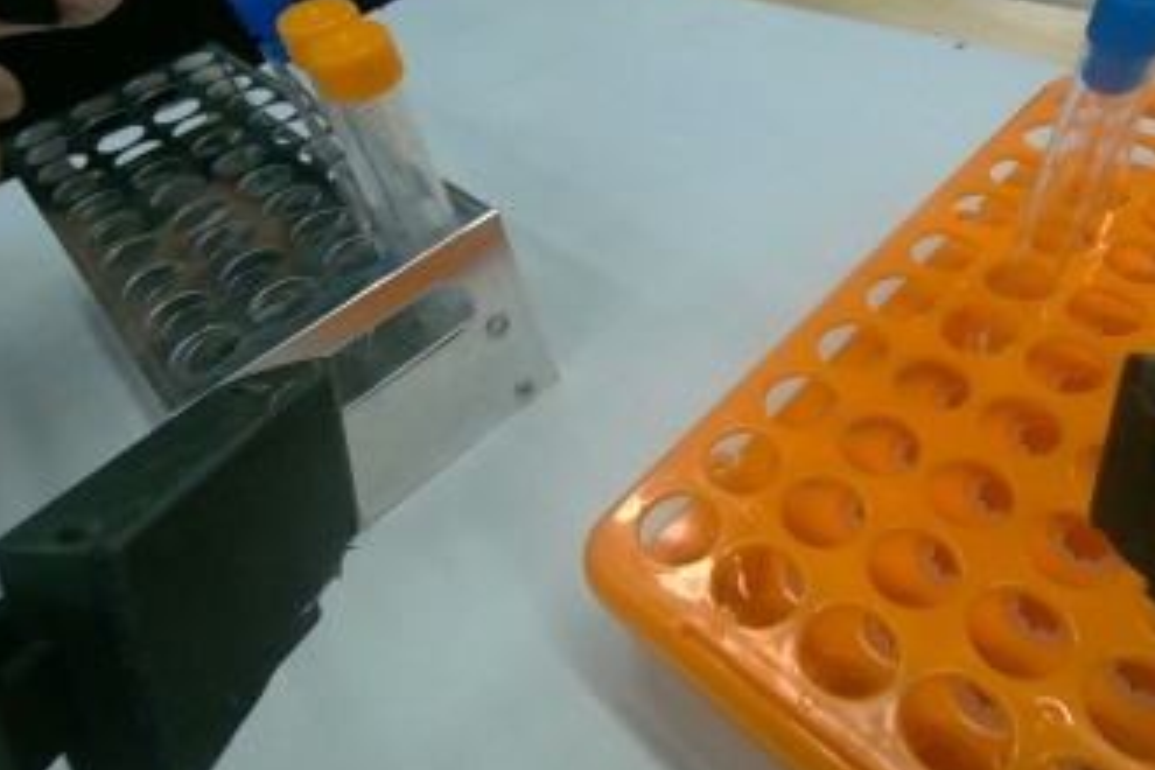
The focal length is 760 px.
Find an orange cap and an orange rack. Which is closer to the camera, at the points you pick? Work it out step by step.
Orange cap: at (355, 64), depth ~ 18.0 cm
Orange rack: at (852, 554), depth ~ 15.8 cm
Comparison: 15.8 < 18.0
Closer: orange rack
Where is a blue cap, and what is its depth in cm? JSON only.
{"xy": [1135, 36], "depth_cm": 14.0}
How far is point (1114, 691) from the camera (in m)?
0.135
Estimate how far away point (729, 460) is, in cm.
18.2
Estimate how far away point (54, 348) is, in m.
0.340
